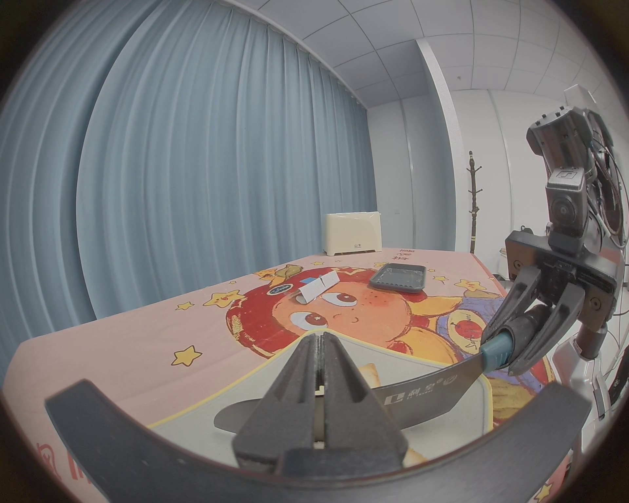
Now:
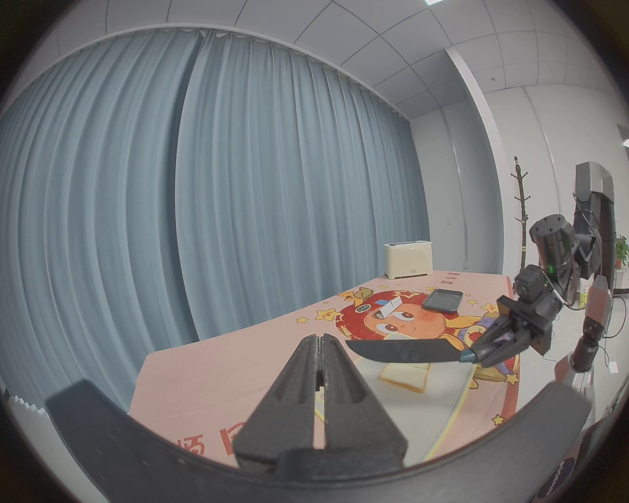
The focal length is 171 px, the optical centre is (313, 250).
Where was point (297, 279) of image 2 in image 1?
[221, 261]
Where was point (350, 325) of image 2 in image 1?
[247, 315]
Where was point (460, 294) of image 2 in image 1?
[422, 269]
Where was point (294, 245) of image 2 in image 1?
[219, 220]
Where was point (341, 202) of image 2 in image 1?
[281, 176]
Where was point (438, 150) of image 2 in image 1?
[392, 141]
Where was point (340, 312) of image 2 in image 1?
[243, 295]
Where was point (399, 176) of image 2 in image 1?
[350, 160]
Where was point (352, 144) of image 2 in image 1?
[301, 118]
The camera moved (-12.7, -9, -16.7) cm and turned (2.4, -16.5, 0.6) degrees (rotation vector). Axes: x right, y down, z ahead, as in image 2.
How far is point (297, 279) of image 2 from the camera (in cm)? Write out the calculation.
Match in image 1: (221, 261)
Lens distortion: too large to triangulate
Estimated depth ≈ 114.2 cm
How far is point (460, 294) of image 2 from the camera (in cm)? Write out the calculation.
Match in image 1: (422, 269)
Lens distortion: too large to triangulate
Estimated depth ≈ 45.1 cm
